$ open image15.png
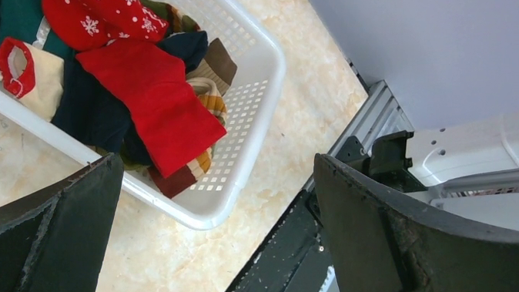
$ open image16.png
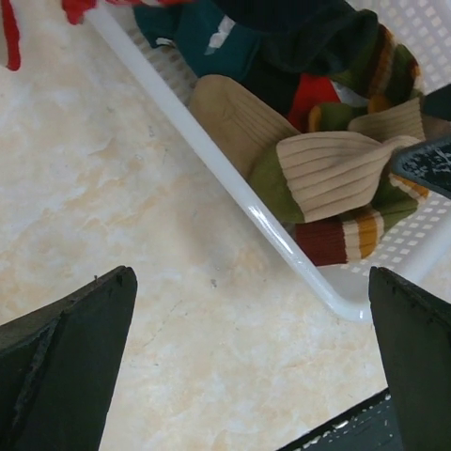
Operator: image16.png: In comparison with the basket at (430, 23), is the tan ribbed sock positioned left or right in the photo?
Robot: left
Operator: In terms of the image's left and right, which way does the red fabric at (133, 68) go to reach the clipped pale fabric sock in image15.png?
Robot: left
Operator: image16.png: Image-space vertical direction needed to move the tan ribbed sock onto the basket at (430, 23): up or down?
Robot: up
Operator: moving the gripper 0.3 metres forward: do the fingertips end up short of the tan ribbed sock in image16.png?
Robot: no
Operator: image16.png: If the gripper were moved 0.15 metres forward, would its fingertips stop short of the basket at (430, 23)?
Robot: yes
